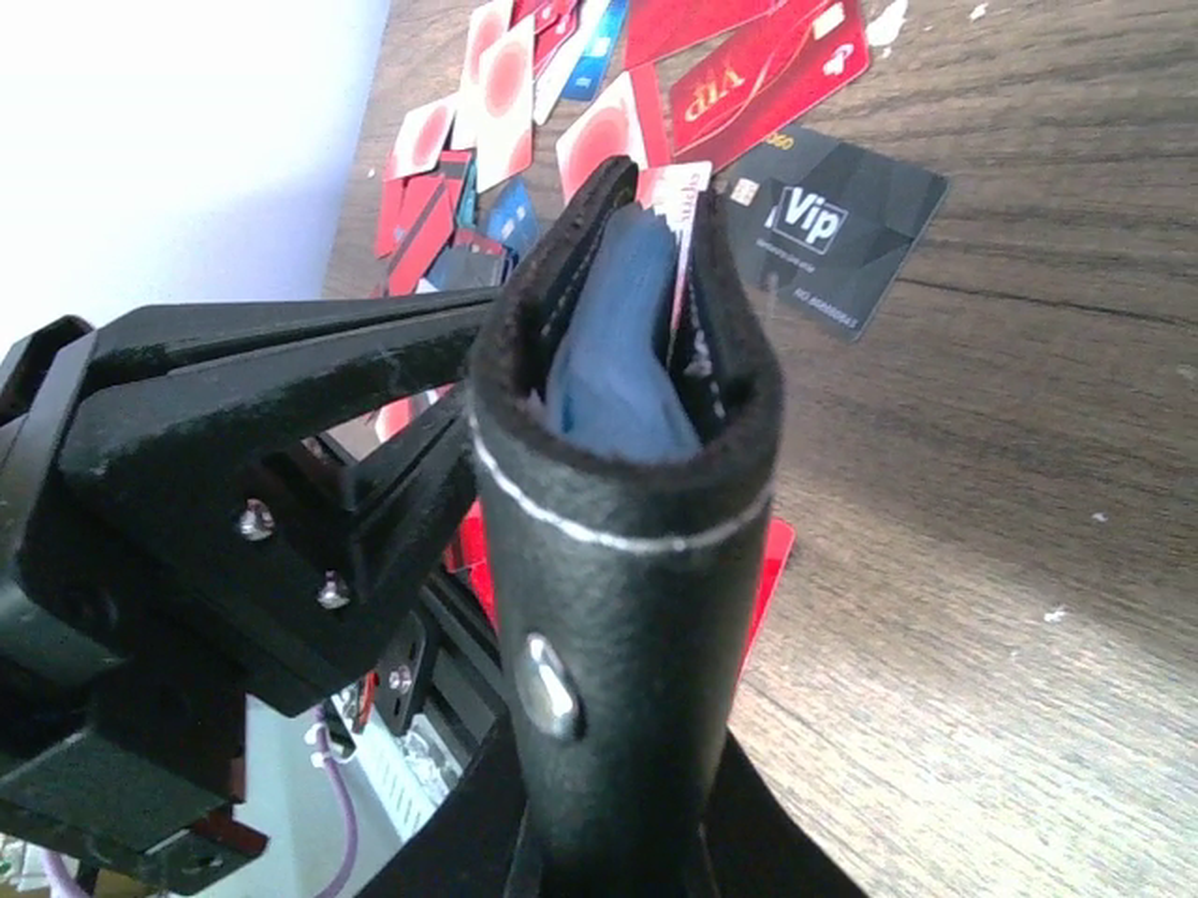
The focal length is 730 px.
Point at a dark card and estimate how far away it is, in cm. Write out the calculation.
Position in the image: (830, 214)
Edges: (775, 293), (858, 147)
Size in the image = √((858 - 775)² + (293 - 147)²) = 168 px
True size ≈ 5.3 cm
Depth = focal length × true size / size in the image = 730 × 5.3 / 168 = 23.0 cm
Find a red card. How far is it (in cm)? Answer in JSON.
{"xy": [805, 51], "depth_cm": 25.5}
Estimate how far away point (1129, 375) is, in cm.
16.9
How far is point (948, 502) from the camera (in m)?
0.198
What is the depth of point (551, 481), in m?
0.035
